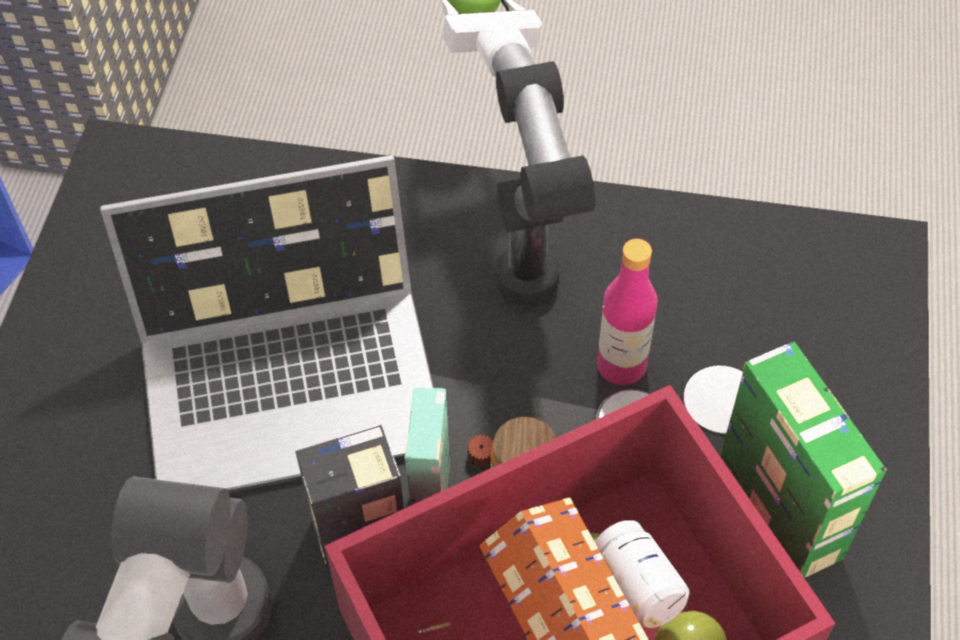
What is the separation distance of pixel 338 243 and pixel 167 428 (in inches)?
11.64

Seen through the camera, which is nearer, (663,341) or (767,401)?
(767,401)

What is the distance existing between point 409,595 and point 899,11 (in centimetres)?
214.8

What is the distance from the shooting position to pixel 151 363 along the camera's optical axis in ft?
5.634

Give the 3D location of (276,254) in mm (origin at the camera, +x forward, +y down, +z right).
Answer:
(1688, -78, -241)

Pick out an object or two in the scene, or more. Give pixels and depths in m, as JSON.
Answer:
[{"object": "gear", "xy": [480, 451], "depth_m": 1.635}, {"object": "coaster", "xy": [712, 397], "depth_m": 1.692}]

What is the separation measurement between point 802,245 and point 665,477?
15.87 inches

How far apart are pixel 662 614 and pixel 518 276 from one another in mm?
499

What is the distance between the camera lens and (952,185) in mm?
2899

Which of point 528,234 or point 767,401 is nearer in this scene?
point 767,401

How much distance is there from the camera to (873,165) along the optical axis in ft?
9.614

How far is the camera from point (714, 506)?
149.7 cm

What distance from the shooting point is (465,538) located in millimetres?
1530

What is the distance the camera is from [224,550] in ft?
4.437

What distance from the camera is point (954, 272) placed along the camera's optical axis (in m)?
2.779

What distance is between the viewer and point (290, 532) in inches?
63.21

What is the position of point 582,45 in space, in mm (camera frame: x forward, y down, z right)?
(3128, -603, 225)
